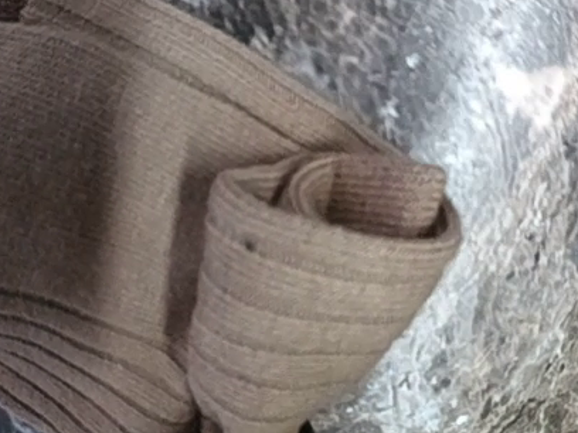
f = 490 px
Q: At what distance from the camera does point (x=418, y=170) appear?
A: 6.3 centimetres
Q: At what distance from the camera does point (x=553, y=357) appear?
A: 9.9 centimetres
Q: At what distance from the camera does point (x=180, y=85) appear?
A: 7.0 centimetres
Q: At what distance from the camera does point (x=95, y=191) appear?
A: 7.5 centimetres
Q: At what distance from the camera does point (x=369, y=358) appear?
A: 6.6 centimetres
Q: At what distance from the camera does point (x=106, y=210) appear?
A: 7.6 centimetres
